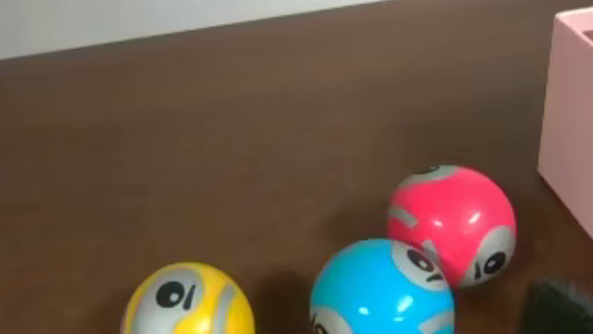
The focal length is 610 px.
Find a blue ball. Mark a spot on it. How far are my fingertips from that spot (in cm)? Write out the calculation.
Where the fingertips would meet: pixel (228, 314), depth ≈ 9.5 cm
Blue ball: pixel (380, 314), depth ≈ 23.3 cm
Ahead = object depth - fingertip depth = 23.3 - 9.5 = 13.8 cm
Right of the fingertips ≈ 5.7 cm
Down from the fingertips ≈ 4.9 cm
Straight-line distance = sqrt(ahead^2 + right^2 + down^2) = sqrt(13.8^2 + 5.7^2 + 4.9^2) = 15.7 cm
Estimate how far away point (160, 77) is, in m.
0.553
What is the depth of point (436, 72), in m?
0.479
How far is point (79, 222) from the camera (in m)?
0.392
